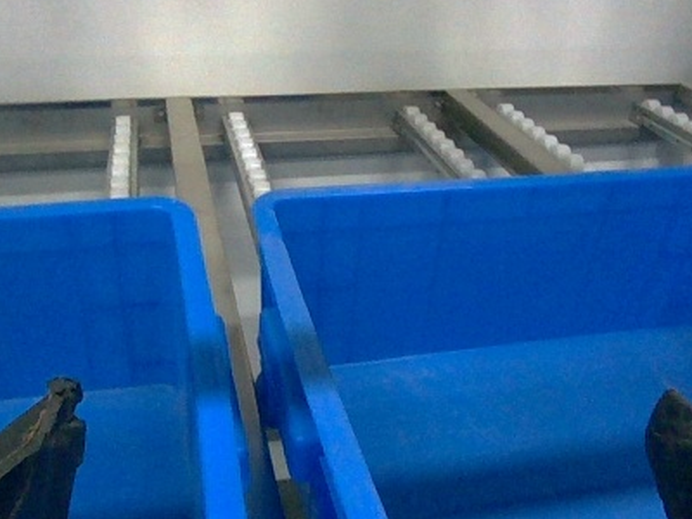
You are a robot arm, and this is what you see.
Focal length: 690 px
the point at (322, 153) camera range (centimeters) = 106.8
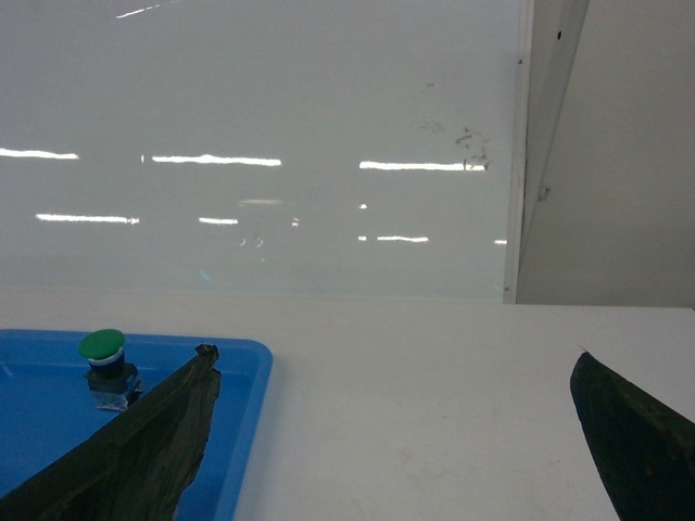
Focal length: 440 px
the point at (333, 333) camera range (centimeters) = 53.7
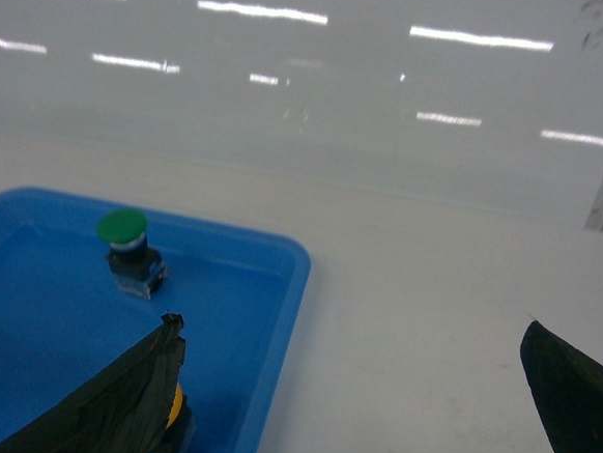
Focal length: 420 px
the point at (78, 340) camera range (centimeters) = 33.5
